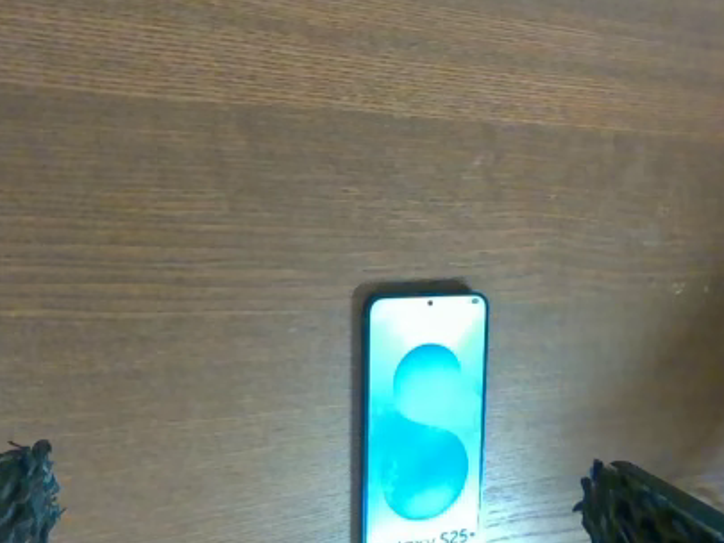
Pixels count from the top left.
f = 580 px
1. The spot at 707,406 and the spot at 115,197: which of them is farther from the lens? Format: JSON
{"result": "spot at 707,406"}
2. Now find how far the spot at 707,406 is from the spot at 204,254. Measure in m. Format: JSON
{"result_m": 0.374}
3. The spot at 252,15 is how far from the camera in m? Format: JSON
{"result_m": 0.285}
